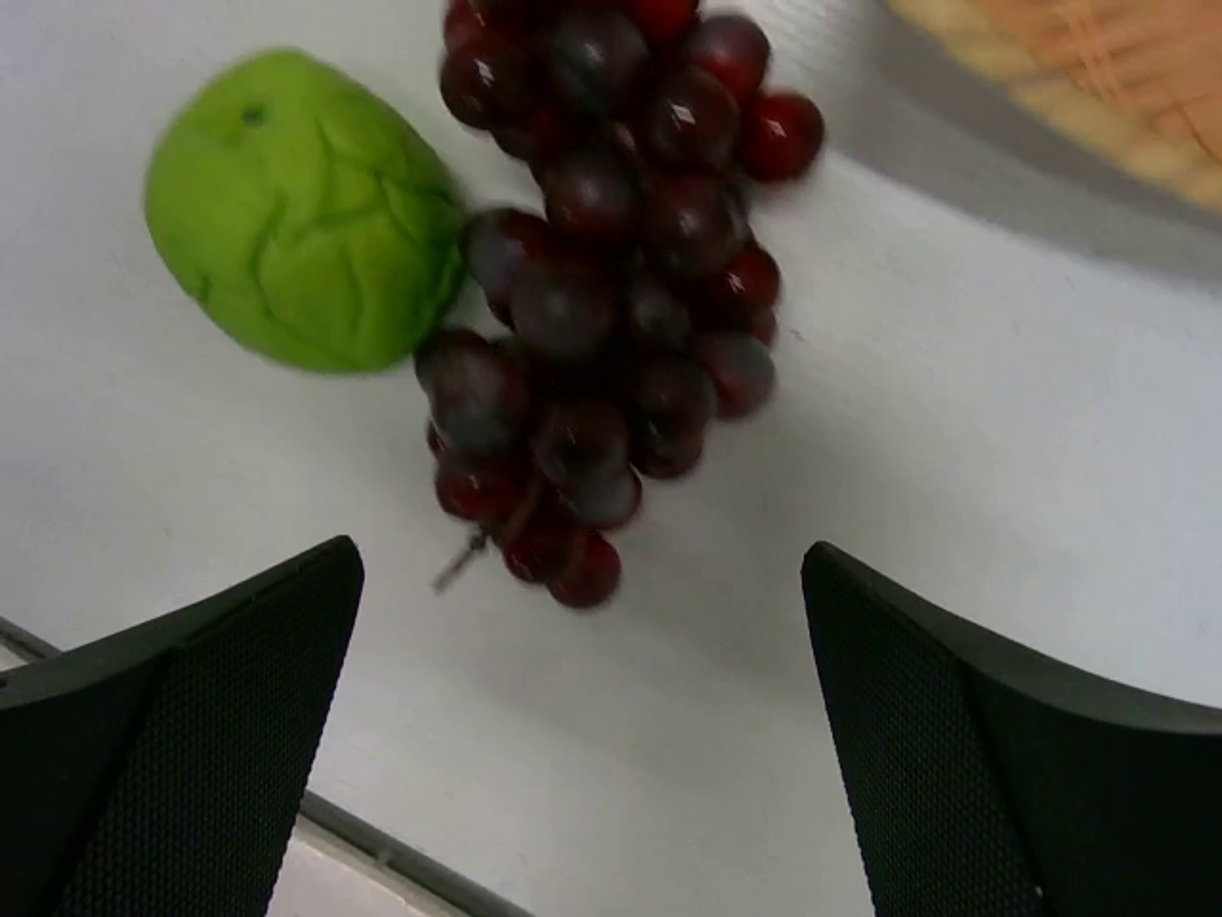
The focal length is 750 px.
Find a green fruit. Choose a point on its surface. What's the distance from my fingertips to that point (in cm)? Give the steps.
Where the fingertips would meet: at (579, 553), depth ≈ 14.9 cm
Green fruit: at (302, 214), depth ≈ 15.5 cm
Ahead = object depth - fingertip depth = 15.5 - 14.9 = 0.6 cm
Right of the fingertips ≈ -5.8 cm
Down from the fingertips ≈ -7.0 cm
Straight-line distance = √(ahead² + right² + down²) = √(0.6² + (-5.8)² + (-7.0)²) = 9.1 cm
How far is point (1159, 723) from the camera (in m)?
0.06
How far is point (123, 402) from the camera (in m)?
0.25
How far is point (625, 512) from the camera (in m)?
0.16
